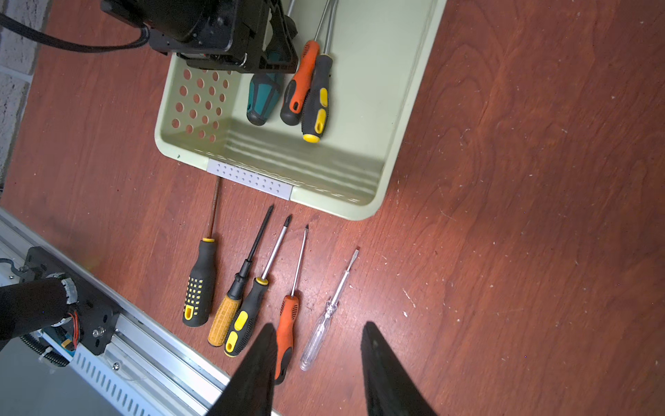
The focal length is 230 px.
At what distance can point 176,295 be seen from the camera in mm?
300

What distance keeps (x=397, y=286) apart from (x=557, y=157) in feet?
0.57

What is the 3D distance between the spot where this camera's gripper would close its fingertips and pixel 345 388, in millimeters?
196

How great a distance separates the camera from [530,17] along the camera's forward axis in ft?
0.68

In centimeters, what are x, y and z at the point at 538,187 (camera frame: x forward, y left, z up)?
(20.4, -18.8, 1.5)

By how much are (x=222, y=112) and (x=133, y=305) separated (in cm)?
27.2

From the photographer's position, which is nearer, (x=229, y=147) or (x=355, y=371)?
(x=355, y=371)

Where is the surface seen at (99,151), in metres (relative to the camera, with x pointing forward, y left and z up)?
(0.341, 0.330, 0.074)

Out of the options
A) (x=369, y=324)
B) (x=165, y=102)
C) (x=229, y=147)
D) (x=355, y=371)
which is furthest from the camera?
(x=229, y=147)

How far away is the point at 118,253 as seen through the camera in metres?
0.33

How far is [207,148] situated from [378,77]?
0.650ft

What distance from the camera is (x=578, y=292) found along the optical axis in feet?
0.64

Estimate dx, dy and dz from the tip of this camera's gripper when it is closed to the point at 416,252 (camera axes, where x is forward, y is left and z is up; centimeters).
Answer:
(13.2, -8.9, 0.9)

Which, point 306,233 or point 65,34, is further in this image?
point 65,34

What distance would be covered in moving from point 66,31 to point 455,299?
2.131 ft

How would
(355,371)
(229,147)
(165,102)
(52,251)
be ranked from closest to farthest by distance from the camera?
(165,102), (355,371), (229,147), (52,251)

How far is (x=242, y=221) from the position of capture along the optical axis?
27.7cm

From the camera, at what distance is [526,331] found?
0.671ft

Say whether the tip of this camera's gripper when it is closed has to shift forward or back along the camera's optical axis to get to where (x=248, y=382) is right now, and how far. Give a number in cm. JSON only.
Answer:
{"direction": "back", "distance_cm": 2.9}

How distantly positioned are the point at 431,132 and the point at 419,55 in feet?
0.29

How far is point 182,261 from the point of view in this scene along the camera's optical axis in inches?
11.76

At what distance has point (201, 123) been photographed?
24.9 centimetres

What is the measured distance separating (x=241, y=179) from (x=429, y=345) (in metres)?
0.22

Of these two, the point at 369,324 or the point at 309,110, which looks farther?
the point at 309,110

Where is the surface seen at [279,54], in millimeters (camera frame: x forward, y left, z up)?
(224, 44, 136)

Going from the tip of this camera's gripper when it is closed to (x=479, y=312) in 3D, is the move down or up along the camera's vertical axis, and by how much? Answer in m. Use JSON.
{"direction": "down", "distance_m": 0.040}

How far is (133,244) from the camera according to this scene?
319mm
